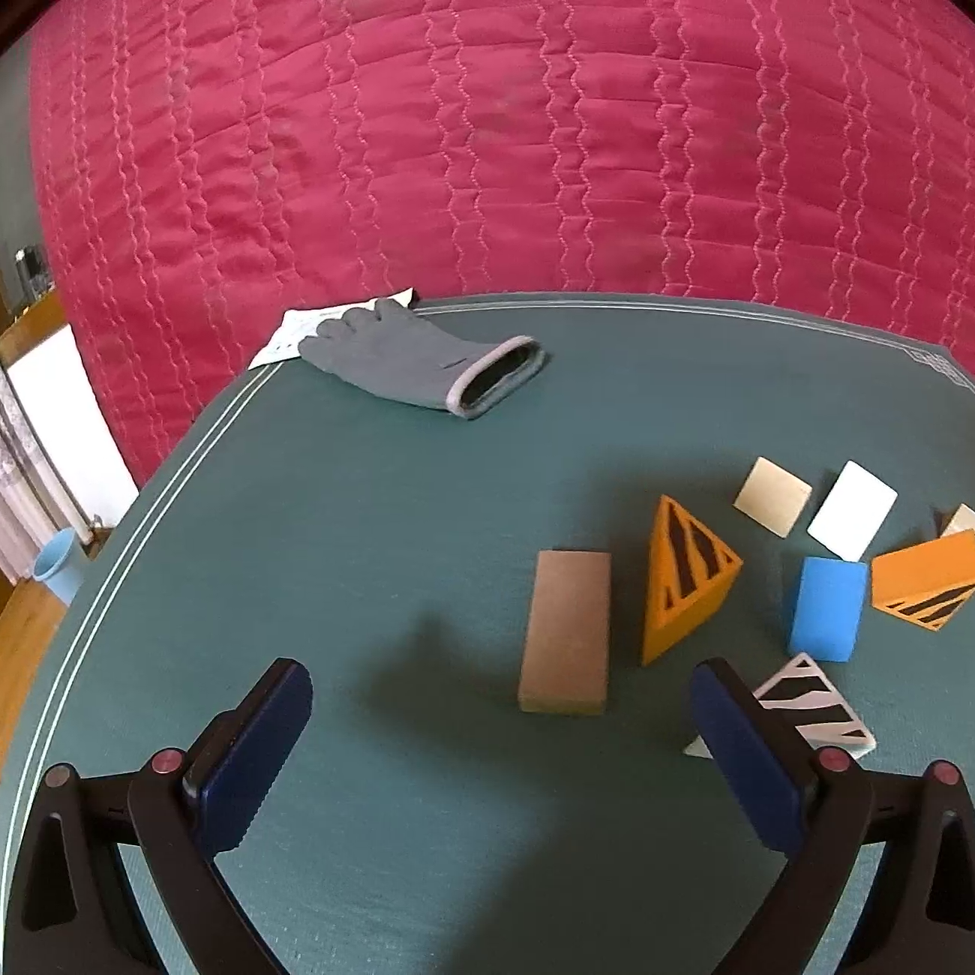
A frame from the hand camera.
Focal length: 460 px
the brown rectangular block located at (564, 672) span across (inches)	1.1
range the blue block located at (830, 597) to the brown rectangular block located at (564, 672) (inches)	4.1
